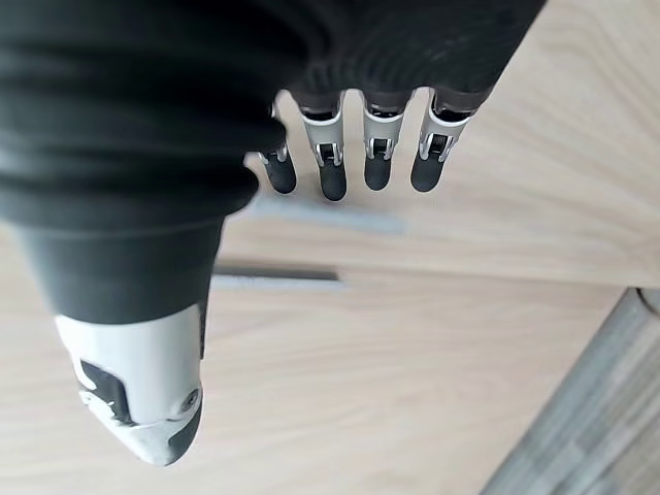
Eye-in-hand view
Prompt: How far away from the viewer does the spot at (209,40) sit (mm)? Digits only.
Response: 44

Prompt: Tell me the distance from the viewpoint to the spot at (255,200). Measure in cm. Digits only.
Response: 21

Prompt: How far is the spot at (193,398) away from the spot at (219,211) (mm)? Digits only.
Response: 53

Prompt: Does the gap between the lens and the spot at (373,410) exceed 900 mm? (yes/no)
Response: No

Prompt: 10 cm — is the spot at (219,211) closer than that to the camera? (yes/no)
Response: Yes

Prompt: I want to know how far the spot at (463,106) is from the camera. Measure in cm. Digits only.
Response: 12

